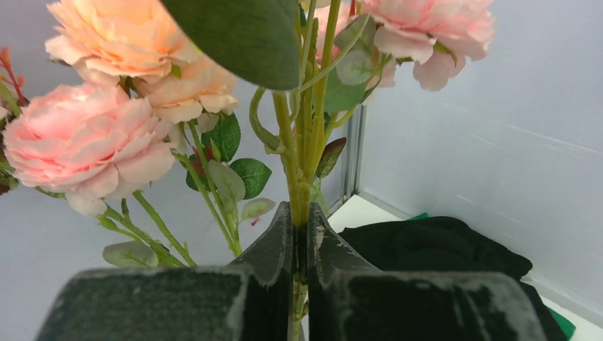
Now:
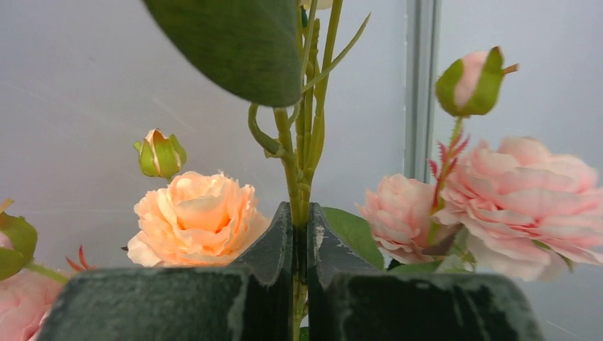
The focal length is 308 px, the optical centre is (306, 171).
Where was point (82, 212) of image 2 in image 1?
out of view
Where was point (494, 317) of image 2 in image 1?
on the gripper
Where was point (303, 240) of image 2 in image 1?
on the gripper
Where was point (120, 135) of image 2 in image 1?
out of view
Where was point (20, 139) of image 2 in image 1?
out of view
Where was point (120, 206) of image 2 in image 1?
[35, 36]
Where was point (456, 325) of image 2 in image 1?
on the gripper
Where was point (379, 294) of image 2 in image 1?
on the gripper
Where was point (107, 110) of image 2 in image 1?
out of view
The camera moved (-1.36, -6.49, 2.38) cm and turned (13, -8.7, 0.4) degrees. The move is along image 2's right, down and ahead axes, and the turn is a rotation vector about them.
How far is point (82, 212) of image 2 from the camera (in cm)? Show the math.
Match in image 1: out of view, so can't triangulate
Estimated depth ~ 20.9 cm
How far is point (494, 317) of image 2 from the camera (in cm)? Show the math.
Match in image 1: it moves with the camera, so can't triangulate
Estimated depth ~ 3.0 cm
